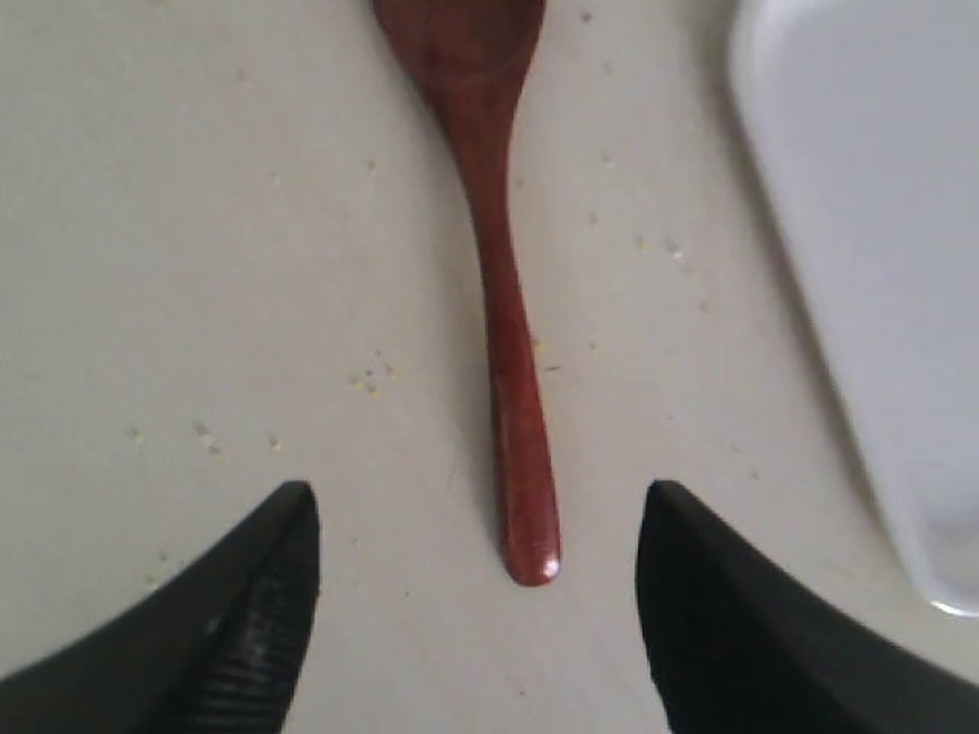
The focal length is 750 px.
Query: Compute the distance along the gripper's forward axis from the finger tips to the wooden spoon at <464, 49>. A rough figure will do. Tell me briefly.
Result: About 8 cm along the axis.
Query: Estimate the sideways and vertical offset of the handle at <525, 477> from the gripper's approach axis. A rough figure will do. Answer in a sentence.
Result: It's 1 cm right and 3 cm down.
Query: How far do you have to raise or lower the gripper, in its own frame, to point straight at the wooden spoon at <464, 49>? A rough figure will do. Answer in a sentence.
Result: Move 7 cm up.
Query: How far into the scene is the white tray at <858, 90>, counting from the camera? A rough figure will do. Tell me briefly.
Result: Estimated at 20 cm.
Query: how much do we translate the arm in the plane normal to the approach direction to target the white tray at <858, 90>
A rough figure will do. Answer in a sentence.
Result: Slide 10 cm right and 6 cm up.
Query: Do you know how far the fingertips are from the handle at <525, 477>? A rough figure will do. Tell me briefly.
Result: Around 7 cm to the handle at <525, 477>.
